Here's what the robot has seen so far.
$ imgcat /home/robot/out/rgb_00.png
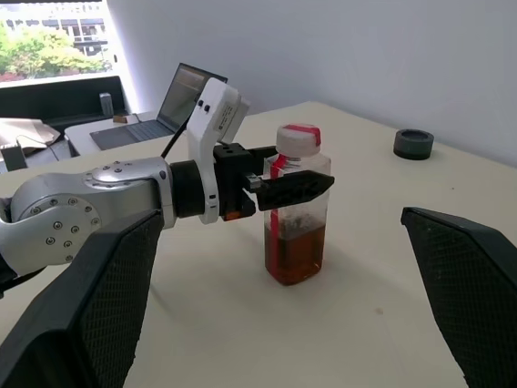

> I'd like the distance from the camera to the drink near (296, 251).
34.2 centimeters
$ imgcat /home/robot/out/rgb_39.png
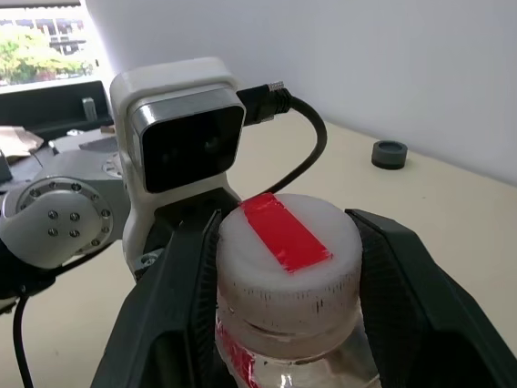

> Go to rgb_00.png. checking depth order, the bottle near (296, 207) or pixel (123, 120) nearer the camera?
the bottle near (296, 207)
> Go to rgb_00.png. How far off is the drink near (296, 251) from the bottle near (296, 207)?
5.0 centimeters
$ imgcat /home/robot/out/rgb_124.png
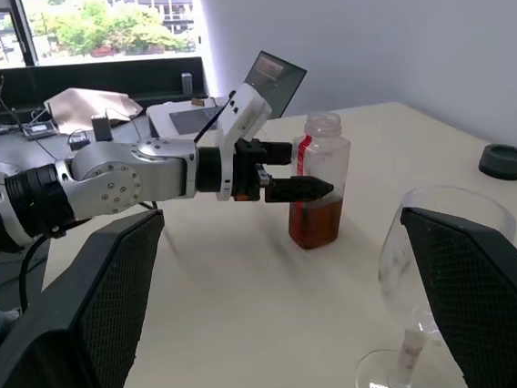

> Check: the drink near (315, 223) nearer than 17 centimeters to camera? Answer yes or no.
no
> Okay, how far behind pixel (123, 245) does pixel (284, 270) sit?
31.0 centimeters
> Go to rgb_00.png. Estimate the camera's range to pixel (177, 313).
33.3 centimeters
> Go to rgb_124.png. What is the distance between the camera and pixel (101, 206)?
31.3 centimeters
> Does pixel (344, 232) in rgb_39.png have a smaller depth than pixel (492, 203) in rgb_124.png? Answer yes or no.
yes
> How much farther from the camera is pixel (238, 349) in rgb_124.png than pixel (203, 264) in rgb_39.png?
23.7 centimeters
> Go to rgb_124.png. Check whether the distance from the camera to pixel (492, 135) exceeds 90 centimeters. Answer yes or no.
no
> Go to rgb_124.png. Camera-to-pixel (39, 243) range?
33.4 centimeters
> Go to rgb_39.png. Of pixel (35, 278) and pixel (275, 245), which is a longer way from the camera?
pixel (35, 278)
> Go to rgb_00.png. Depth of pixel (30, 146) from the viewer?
144.2 centimeters
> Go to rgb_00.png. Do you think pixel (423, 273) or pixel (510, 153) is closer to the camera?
pixel (423, 273)
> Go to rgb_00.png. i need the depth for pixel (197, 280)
37.0 centimeters
